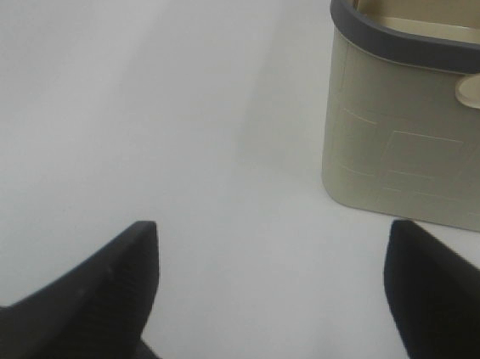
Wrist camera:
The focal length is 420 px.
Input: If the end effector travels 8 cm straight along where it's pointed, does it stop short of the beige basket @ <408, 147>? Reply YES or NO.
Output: YES
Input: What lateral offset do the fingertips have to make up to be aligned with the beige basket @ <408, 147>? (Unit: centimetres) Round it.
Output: right: 10
